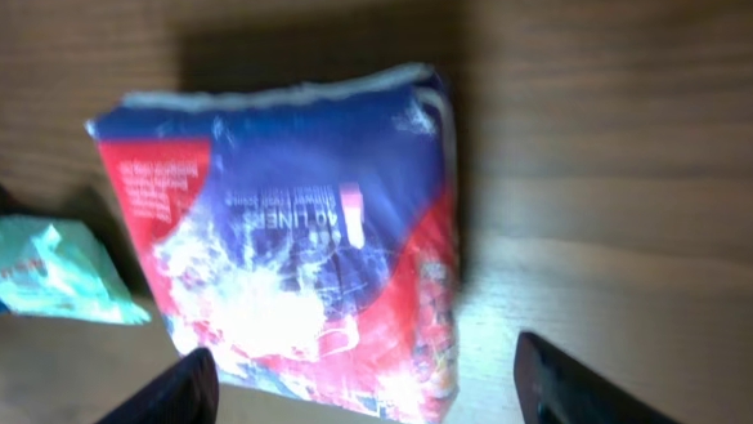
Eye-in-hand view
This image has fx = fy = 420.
Is the mint-green soft pack @ <30, 266> less than 20 cm from the gripper's fingertips? (yes/no)

No

